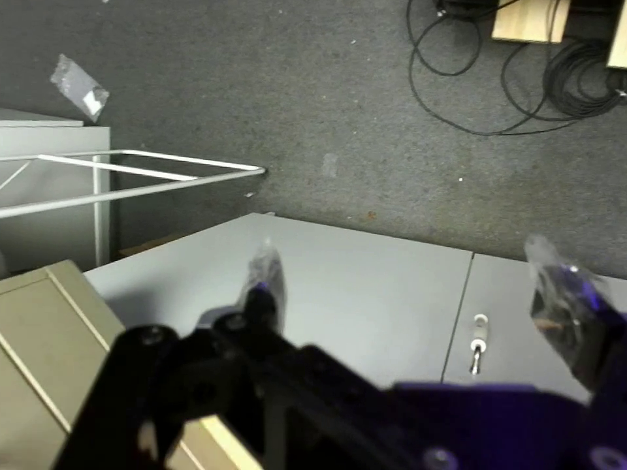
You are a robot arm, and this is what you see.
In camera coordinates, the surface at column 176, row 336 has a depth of 11.1 cm.
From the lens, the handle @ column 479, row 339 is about 70.4 cm away.
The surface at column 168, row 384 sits 9.9 cm from the camera.
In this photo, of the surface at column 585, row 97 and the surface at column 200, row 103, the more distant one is the surface at column 200, row 103.
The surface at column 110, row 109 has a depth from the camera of 168.5 cm.
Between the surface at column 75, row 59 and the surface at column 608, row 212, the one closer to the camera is the surface at column 608, row 212.
